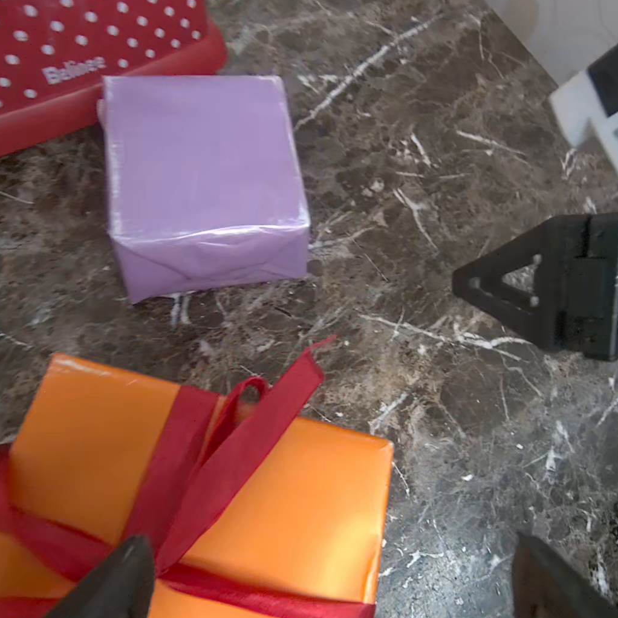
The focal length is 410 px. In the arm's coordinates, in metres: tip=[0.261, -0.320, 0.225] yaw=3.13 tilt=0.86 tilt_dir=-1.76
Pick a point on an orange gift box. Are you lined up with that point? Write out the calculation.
Orange gift box: pixel (270, 500)
Spot straight below the gripper: (286, 530)
Offset right in the picture ~ -0.008 m
Offset up in the picture ~ 0.013 m
Picture right, in the arm's axes = (cos(yaw), sin(yaw)) = (cos(3.13), sin(3.13)) = (-1.000, 0.012)
Picture up, in the arm's axes = (-sin(yaw), cos(yaw)) = (-0.012, -1.000)
Move = offset right * picture right + offset up * picture up = -0.008 * (-1.000, 0.012) + 0.013 * (-0.012, -1.000) = (0.008, -0.013) m
Goal = tip + move = (0.261, -0.320) + (0.008, -0.013) = (0.269, -0.333) m
Distance to move = sqrt(0.008**2 + (-0.013)**2) = 0.015 m
Lined up (within 0.02 m)? 0.015 < 0.02, so yes
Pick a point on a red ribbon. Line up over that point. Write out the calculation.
Red ribbon: pixel (233, 444)
Spot straight below the gripper: (286, 530)
Offset right in the picture ~ -0.027 m
Offset up in the picture ~ 0.036 m
Picture right, in the arm's axes = (cos(yaw), sin(yaw)) = (cos(3.13), sin(3.13)) = (-1.000, 0.012)
Picture up, in the arm's axes = (-sin(yaw), cos(yaw)) = (-0.012, -1.000)
Move = offset right * picture right + offset up * picture up = -0.027 * (-1.000, 0.012) + 0.036 * (-0.012, -1.000) = (0.027, -0.036) m
Goal = tip + move = (0.261, -0.320) + (0.027, -0.036) = (0.288, -0.356) m
Distance to move = sqrt(0.027**2 + (-0.036)**2) = 0.045 m
Lined up before moving (within 0.02 m)? 0.045 >= 0.02, so no
